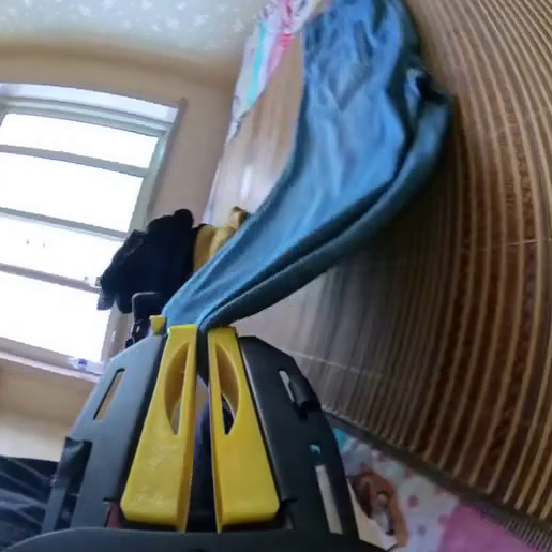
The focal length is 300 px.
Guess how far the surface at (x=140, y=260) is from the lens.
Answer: About 80.4 cm
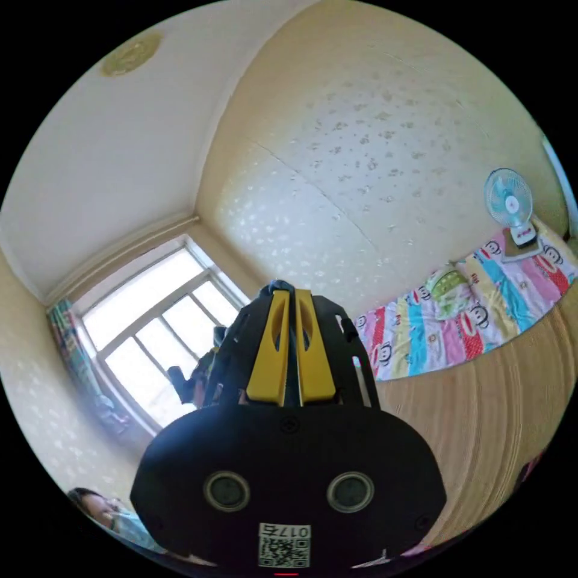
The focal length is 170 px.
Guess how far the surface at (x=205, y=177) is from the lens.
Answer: About 181.1 cm
